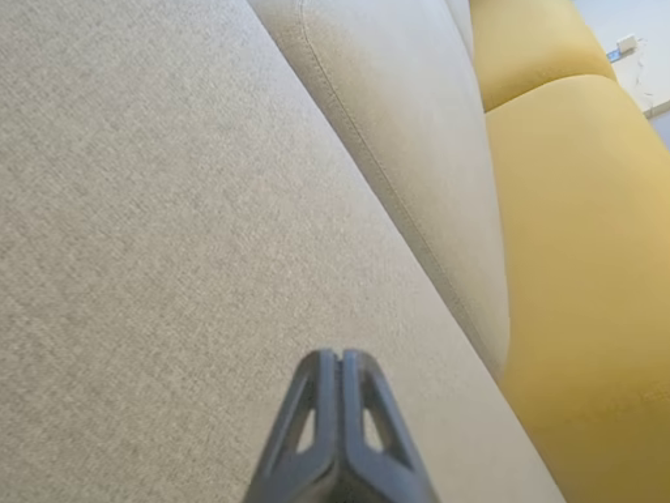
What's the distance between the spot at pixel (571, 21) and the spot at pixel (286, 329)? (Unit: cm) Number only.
198.8
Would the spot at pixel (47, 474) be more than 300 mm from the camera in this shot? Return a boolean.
False
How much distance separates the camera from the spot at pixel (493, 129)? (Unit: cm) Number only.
161.2
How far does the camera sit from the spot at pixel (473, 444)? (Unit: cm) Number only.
42.5
